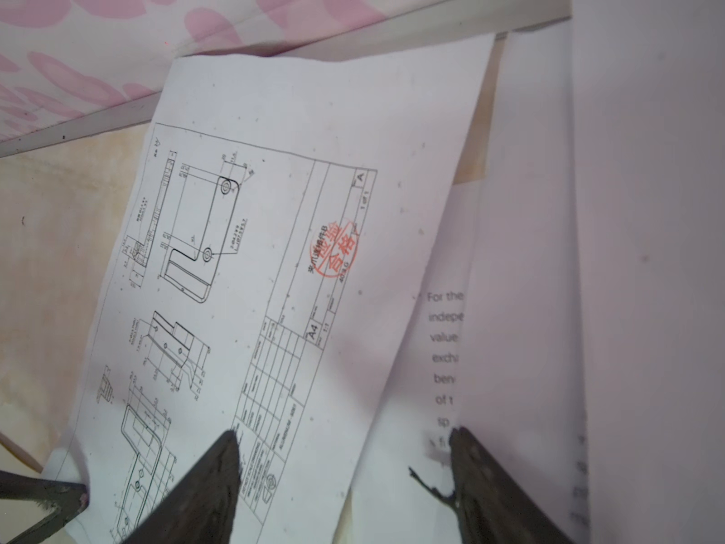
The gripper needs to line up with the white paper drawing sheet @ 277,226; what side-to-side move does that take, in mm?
Probably 29 mm left.

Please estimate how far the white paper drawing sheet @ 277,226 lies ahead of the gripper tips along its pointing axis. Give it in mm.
It's 75 mm.

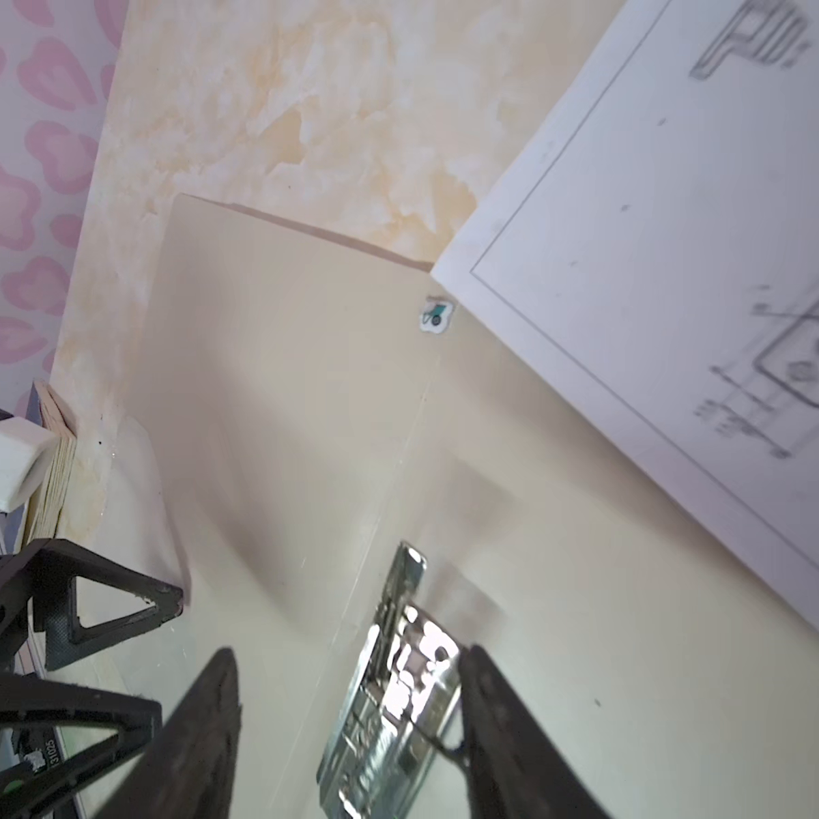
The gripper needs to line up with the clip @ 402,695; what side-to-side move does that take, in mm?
Probably 22 mm right.

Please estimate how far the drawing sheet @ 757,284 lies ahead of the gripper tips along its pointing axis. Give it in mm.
It's 49 mm.

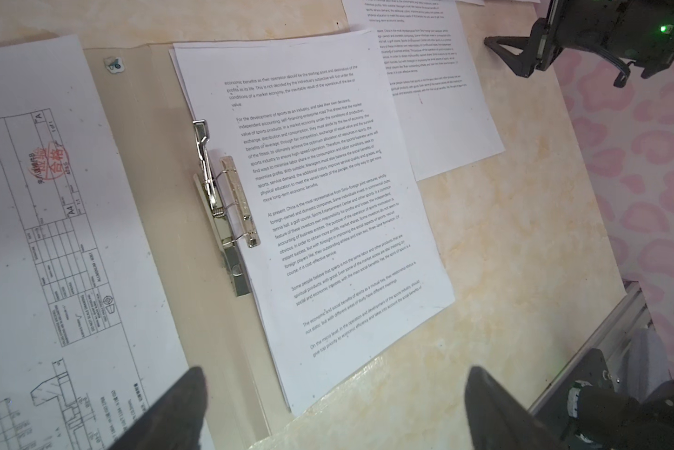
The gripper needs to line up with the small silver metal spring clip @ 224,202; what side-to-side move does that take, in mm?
Probably 86 mm left.

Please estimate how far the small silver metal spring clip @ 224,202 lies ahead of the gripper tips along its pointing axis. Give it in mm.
It's 167 mm.

